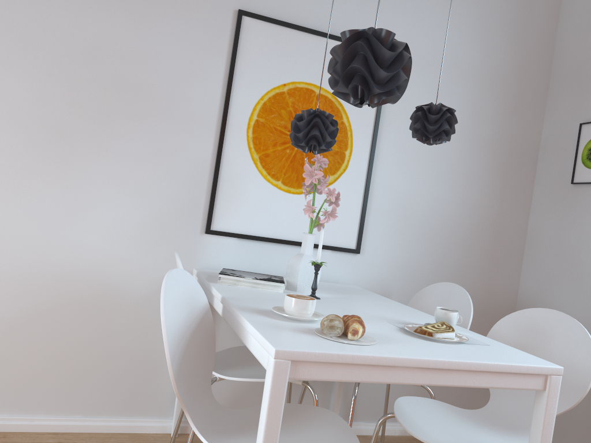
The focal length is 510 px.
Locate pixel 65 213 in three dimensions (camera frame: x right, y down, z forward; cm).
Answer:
(-92, -1, 220)

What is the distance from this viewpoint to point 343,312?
1.75 m

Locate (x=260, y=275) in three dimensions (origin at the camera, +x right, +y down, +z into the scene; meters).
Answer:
(-0.08, 0.25, 2.10)

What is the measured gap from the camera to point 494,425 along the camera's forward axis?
1.81 m

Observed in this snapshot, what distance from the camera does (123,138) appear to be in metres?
2.25

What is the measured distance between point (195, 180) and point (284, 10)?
0.93 m

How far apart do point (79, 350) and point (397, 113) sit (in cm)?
191

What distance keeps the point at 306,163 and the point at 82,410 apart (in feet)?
4.80

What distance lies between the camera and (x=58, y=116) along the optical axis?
2.17m

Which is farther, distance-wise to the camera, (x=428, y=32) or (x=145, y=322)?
(x=428, y=32)

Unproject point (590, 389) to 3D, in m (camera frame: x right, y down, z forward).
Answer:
(1.48, 0.83, 2.44)

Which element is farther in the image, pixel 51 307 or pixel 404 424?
pixel 51 307

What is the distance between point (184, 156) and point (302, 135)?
2.57 feet

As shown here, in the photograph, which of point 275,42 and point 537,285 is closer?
point 275,42

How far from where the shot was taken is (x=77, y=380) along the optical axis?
2241 mm

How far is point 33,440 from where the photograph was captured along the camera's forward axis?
83.0 inches

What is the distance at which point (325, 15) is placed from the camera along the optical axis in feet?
8.25

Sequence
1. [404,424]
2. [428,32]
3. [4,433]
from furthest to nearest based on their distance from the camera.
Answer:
[428,32]
[4,433]
[404,424]

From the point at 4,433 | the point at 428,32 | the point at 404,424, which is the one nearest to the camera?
the point at 404,424

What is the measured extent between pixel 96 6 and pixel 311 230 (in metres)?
1.33

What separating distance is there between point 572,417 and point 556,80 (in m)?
1.81

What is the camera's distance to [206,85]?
2352 mm

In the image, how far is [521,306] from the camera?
9.55ft
